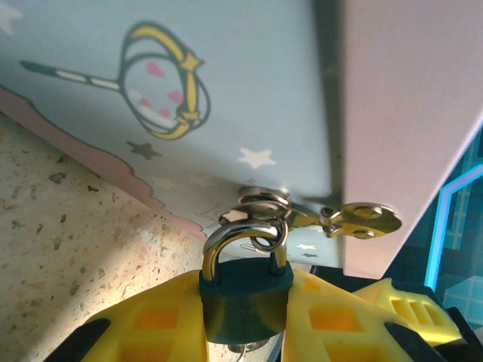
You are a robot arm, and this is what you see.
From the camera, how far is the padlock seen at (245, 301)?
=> 7.2 cm
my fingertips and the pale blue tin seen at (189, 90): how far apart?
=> 6.9 cm
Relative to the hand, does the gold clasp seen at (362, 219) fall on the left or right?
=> Right
